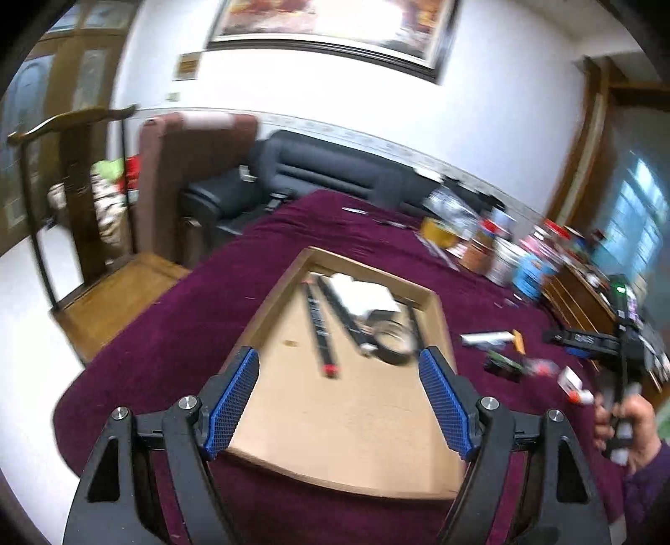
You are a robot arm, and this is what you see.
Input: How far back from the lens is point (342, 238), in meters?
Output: 0.492 m
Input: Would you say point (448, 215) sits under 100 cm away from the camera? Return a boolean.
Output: false
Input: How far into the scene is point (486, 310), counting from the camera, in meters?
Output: 0.441 m
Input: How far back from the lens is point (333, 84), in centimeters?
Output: 136.9 cm
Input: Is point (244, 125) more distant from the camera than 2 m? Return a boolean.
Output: false
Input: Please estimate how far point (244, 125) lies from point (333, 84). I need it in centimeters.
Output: 66.5 cm
